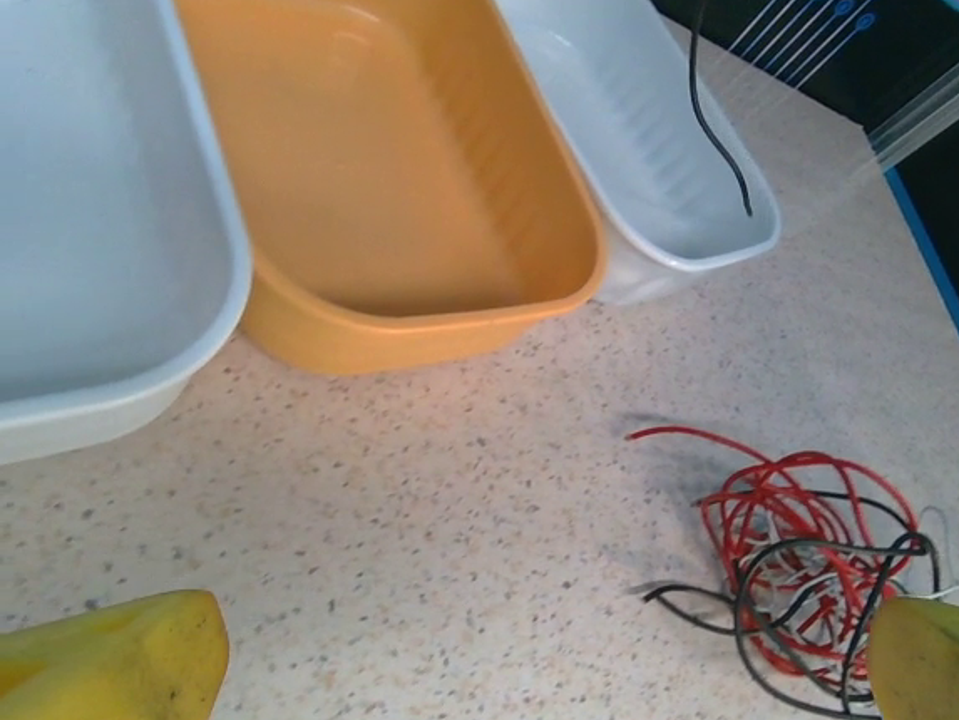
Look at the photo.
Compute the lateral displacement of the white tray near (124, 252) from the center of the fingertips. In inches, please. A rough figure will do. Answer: 6 inches left
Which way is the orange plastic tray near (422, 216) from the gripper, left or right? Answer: left
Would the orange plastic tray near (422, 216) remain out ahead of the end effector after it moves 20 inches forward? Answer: no
